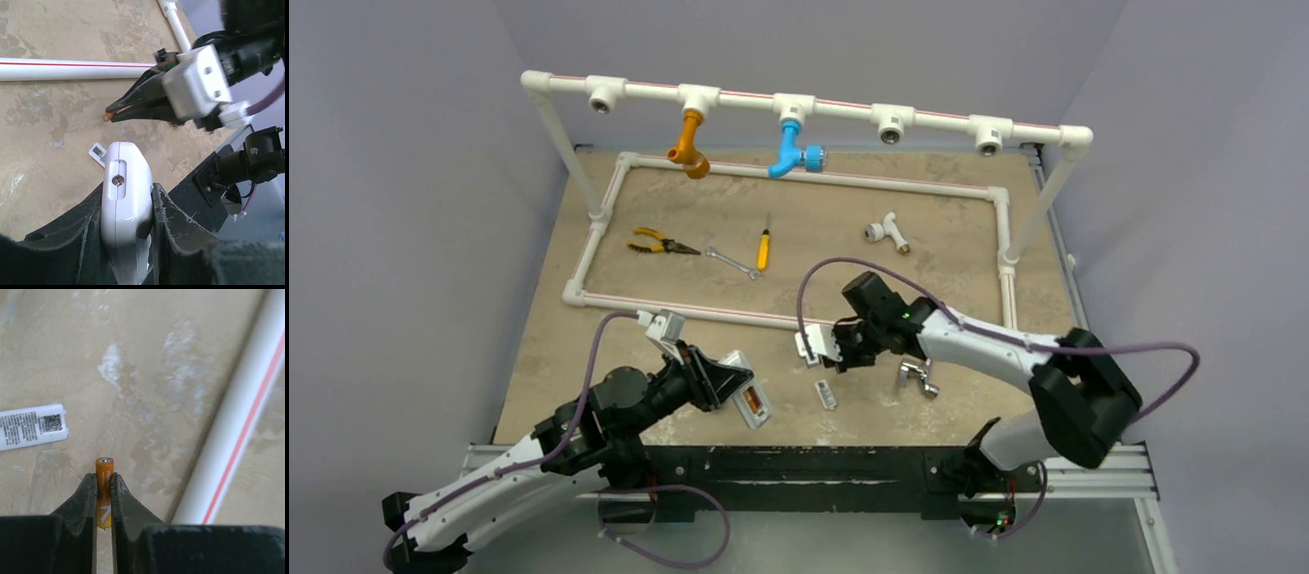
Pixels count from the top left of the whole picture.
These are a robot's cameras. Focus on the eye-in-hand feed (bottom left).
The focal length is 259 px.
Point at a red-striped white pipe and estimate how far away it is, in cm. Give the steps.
Pixel: (238, 407)
Endpoints: (224, 397), (260, 413)
Size in the image = √((260 - 224)² + (413 - 397)²) = 39 px
Physical size ≈ 2.5 cm
Distance = focal length × physical size / size in the image = 259 × 2.5 / 39 = 16.6 cm
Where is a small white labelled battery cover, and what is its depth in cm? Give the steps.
Pixel: (17, 428)
Endpoints: (12, 410), (18, 448)
Size in the image = √((18 - 12)² + (448 - 410)²) = 38 px
Physical size ≈ 2.3 cm
Distance = focal length × physical size / size in the image = 259 × 2.3 / 38 = 15.7 cm
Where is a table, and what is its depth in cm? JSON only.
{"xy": [0, 342], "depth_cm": 15.3}
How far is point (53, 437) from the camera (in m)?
0.166
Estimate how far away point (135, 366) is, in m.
0.171
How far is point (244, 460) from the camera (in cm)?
20.0
